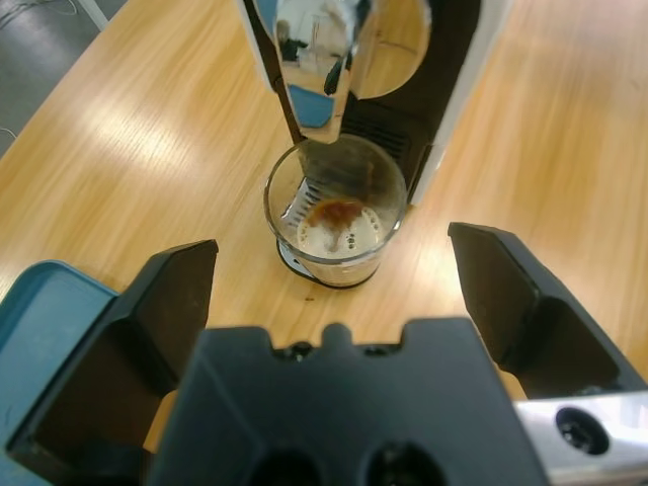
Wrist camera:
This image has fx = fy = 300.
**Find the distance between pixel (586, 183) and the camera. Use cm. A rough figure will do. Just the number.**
26

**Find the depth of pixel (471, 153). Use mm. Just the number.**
275

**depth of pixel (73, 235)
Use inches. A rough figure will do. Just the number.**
11

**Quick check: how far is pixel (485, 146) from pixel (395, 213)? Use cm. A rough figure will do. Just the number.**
18

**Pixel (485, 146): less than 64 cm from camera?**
yep

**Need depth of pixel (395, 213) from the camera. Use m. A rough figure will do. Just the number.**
0.16

